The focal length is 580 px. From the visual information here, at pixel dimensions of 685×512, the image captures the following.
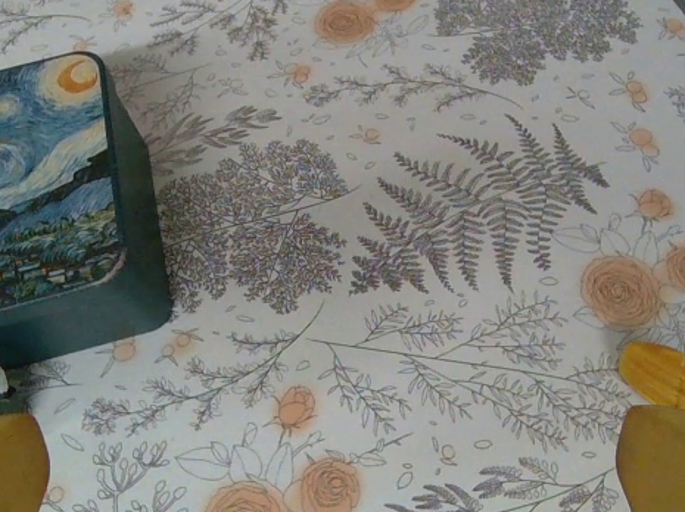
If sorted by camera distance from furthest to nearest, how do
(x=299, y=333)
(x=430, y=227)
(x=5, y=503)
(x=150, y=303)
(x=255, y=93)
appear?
(x=255, y=93), (x=430, y=227), (x=299, y=333), (x=150, y=303), (x=5, y=503)

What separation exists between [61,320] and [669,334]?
0.288m

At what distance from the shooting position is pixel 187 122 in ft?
1.143

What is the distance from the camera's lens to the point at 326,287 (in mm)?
304

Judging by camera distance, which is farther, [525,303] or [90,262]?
[525,303]

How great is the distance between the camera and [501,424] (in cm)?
27.6

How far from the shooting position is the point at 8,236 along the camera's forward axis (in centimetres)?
23.7

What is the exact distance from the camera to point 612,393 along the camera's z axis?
28.0cm

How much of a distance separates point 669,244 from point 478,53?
0.161m

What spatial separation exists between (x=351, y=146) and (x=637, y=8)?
21.8cm

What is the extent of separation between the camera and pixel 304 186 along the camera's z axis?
32.9cm

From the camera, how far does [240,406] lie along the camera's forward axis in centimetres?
28.1

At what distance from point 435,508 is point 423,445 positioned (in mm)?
27

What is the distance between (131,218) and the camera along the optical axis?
0.255 metres

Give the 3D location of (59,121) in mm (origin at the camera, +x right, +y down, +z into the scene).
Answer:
(-132, -63, 259)

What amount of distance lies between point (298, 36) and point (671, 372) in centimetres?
28.7

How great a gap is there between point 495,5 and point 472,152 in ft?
0.396

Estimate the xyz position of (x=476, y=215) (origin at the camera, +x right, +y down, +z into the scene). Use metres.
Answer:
(0.074, -0.023, 0.319)

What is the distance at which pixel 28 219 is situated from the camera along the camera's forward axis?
0.240m

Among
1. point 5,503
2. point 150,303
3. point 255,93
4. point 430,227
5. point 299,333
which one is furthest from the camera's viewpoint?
point 255,93

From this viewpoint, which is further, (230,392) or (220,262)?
(220,262)

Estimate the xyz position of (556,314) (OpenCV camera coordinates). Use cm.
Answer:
(10.8, 2.9, 29.5)

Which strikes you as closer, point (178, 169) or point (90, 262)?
point (90, 262)
